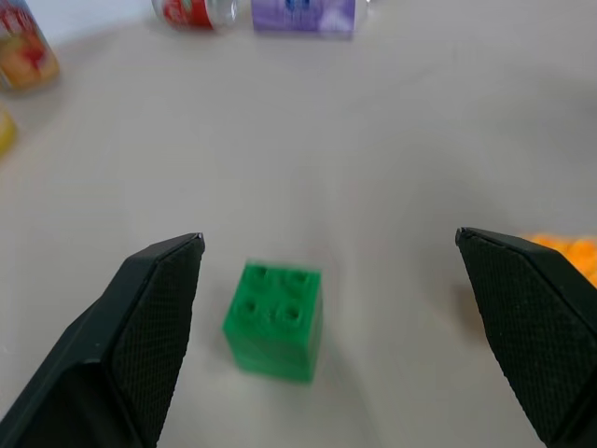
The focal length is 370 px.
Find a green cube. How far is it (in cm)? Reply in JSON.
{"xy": [275, 321], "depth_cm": 13.2}
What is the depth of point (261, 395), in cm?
14.6
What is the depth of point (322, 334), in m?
0.163
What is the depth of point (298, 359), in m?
0.137
